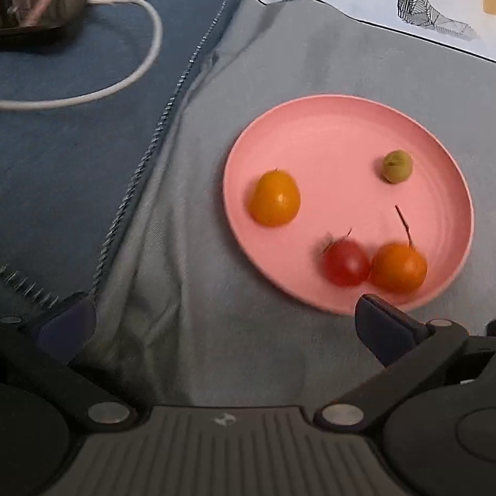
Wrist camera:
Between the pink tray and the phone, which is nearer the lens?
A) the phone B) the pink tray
A

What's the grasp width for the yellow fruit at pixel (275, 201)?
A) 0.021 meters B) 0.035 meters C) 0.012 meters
B

